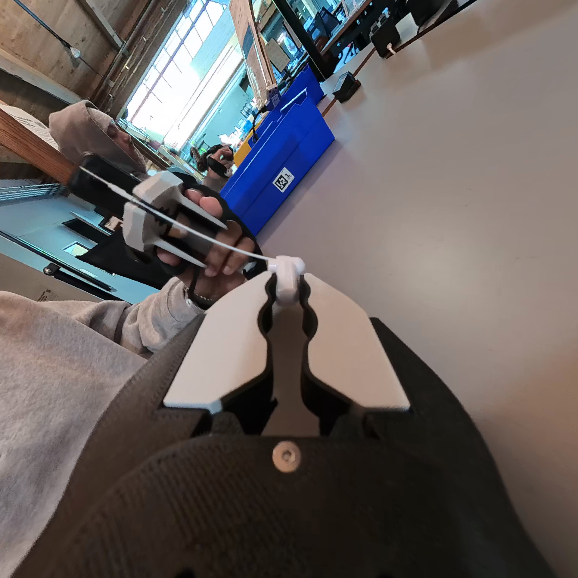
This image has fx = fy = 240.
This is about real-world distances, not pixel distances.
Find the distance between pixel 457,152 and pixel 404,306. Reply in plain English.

A string stretched from pixel 457,152 to pixel 404,306 would measure 15.6 centimeters.

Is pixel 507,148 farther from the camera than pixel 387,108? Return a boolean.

False

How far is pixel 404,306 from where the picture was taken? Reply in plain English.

The scene depth at pixel 404,306 is 17.1 centimeters.

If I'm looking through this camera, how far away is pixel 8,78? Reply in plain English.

The distance between the lens and pixel 8,78 is 306.0 centimeters.

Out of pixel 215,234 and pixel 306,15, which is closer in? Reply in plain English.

Comparing pixel 215,234 and pixel 306,15, the smaller distance from the camera belongs to pixel 215,234.

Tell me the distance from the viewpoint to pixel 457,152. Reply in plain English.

From the lens, pixel 457,152 is about 21.5 centimeters away.

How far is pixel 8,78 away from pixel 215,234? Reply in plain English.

The straight-line distance between pixel 8,78 and pixel 215,234 is 518.1 centimeters.

